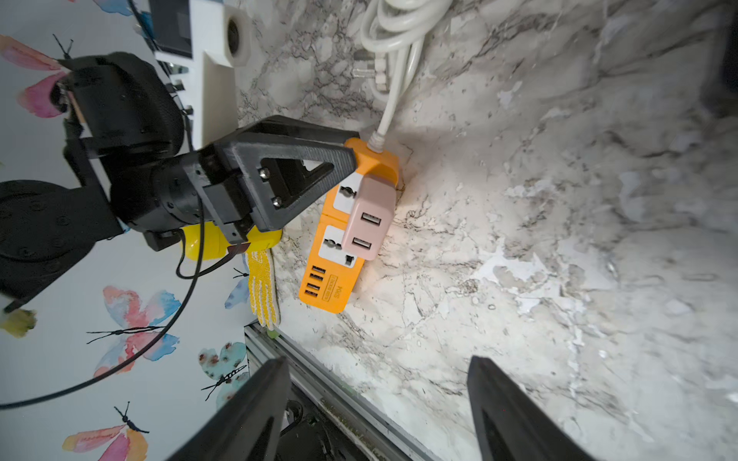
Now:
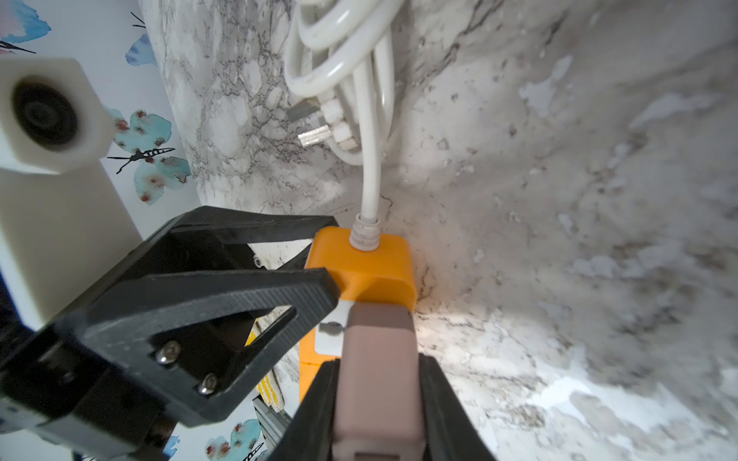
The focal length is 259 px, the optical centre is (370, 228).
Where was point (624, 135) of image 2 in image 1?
[537, 124]
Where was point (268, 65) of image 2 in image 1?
[341, 43]
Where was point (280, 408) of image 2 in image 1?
[275, 326]
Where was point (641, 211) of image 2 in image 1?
[539, 162]
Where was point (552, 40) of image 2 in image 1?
[515, 71]
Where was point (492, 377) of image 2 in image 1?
[453, 264]
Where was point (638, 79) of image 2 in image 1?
[546, 98]
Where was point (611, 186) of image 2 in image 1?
[528, 148]
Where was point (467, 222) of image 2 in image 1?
[457, 165]
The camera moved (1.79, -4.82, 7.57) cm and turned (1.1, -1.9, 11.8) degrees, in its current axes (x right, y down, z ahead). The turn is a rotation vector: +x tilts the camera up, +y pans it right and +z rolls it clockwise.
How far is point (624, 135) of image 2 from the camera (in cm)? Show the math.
Same point in image 1: (537, 124)
Lens distortion: small
Corrected for the turn = (537, 124) rotated by (-1.1, 1.9, -11.8) degrees = (523, 95)
Disparity in x = 523 - 624 = -101 px
Pixels from centre = 523 - 370 = 153 px
Depth = (focal length * move right - pixels from centre * move ahead) / disparity = (259 * 1.79 - 153 * 7.57) / (-101) = (463.61 - 1158.21) / (-101) = -694.6 / (-101) = 6.9 cm
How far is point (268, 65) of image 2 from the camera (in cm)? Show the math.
Same point in image 1: (341, 43)
Lens distortion: small, but non-square pixels can throw off triangulation
Estimated depth ~ 18.3 cm
